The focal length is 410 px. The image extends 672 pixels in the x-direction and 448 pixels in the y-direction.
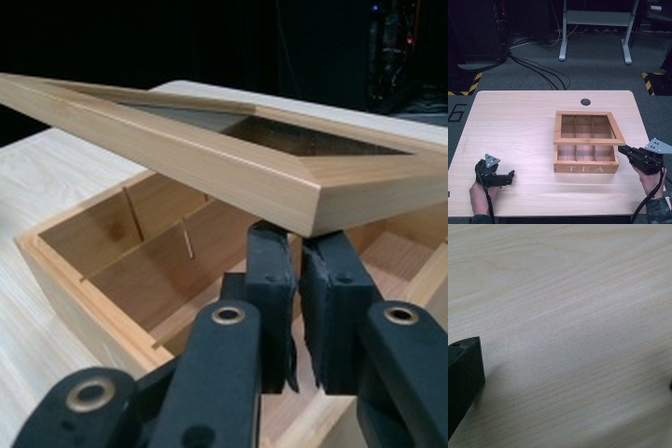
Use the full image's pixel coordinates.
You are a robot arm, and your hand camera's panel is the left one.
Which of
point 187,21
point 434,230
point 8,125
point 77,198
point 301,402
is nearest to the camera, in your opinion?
point 301,402

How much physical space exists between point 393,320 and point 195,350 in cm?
3.3

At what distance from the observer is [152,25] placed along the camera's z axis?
1323 mm

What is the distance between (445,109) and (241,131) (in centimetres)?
213.3

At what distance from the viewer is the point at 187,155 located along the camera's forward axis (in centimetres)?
11.5

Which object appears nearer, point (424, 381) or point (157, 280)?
point (424, 381)

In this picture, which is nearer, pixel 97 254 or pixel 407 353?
pixel 407 353

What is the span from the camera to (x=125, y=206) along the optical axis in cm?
31.2

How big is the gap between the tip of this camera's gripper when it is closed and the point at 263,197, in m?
0.025

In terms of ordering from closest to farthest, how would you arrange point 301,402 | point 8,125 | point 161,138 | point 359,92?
point 161,138 → point 301,402 → point 8,125 → point 359,92

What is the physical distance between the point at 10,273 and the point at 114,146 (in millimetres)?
263

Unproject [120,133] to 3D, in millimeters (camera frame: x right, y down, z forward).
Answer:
(-39, -34, 156)

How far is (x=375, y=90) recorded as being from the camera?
1.999 m

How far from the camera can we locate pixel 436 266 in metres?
0.194

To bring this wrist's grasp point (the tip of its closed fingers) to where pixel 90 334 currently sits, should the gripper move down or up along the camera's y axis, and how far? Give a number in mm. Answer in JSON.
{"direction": "down", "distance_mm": 57}

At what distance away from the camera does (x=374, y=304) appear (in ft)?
0.230

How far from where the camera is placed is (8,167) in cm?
56.6

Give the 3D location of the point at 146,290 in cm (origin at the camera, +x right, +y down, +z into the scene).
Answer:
(-4.9, 4.2, 26.5)

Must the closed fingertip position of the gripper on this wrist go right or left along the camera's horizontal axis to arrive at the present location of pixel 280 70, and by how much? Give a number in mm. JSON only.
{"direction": "right", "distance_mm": 236}

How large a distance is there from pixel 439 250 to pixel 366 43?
67.00 inches

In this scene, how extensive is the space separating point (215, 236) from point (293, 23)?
1.647 m

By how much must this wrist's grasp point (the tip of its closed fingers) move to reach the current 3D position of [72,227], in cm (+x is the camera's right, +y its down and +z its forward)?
(-12.2, -0.4, 17.8)

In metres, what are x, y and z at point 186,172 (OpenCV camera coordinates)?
(-0.011, -0.015, 0.120)

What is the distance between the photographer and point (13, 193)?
0.501 m

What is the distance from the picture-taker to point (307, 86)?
182.3 centimetres

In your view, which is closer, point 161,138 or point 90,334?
point 161,138

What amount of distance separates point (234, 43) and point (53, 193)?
52.30 inches
